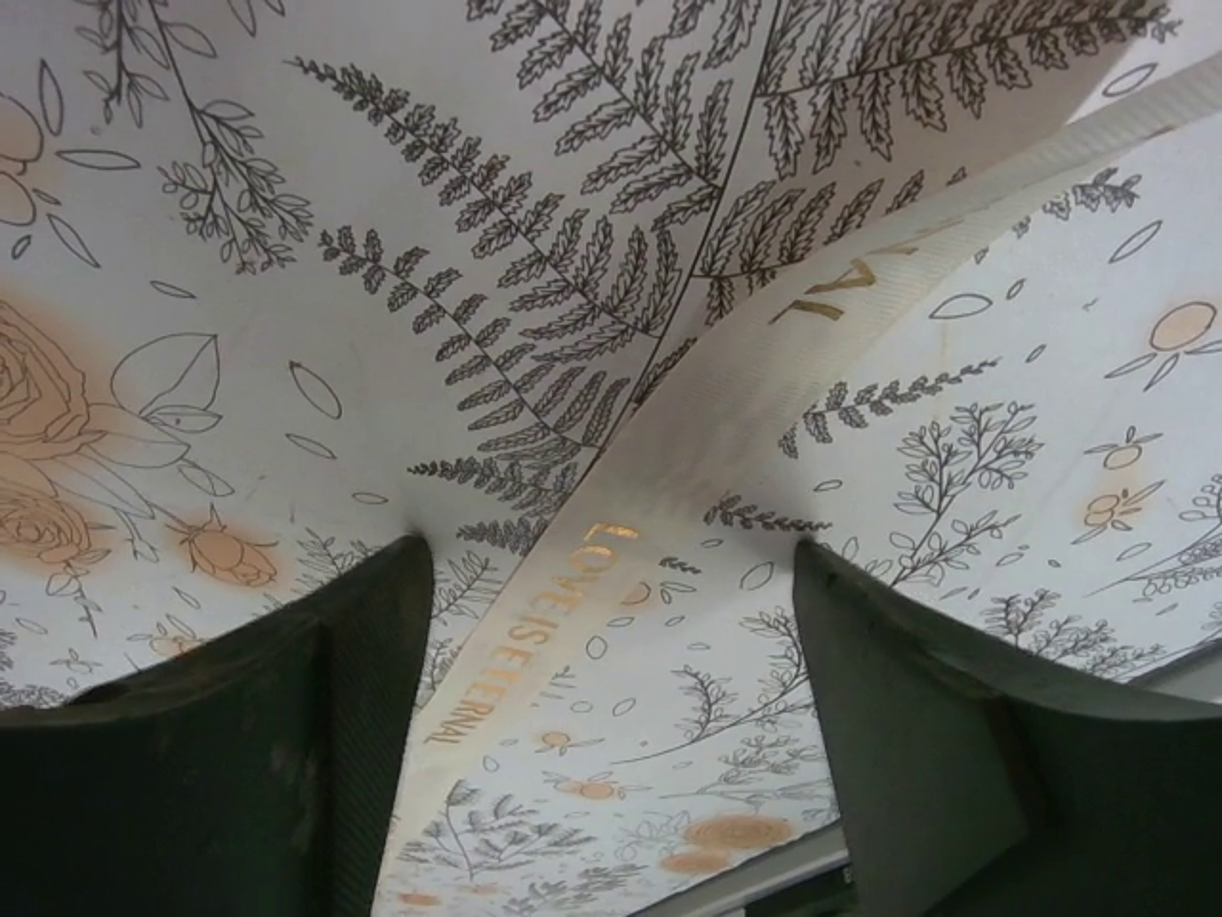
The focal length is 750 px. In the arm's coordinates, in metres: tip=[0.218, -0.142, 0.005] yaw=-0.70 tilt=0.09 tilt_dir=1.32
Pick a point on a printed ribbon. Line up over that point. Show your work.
Printed ribbon: pixel (774, 354)
Where the gripper would land: (610, 550)
Error right in the picture ≈ 0.025 m
Error up in the picture ≈ 0.050 m
Picture right, in the arm's axes = (cos(yaw), sin(yaw)) = (cos(-0.70), sin(-0.70)) = (0.765, -0.644)
Picture up, in the arm's axes = (-sin(yaw), cos(yaw)) = (0.644, 0.765)
Move = error right · picture right + error up · picture up = 0.025 · (0.765, -0.644) + 0.050 · (0.644, 0.765) = (0.051, 0.022) m
Target = tip + move = (0.218, -0.142) + (0.051, 0.022) = (0.269, -0.120) m
Length of the move = √(0.051² + 0.022²) = 0.056 m
Lined up before moving (within 0.02 m)? 0.056 ≥ 0.02, so no
